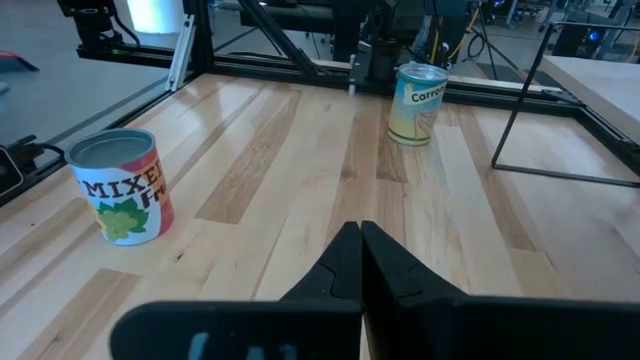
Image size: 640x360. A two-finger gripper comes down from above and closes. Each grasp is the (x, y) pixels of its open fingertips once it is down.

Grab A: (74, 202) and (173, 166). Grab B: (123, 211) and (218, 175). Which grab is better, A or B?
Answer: A

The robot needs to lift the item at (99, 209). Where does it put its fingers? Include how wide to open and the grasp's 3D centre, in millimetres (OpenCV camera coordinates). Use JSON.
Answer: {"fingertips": [[64, 193], [175, 163]], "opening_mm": 87, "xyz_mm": [-175, -4, 278]}

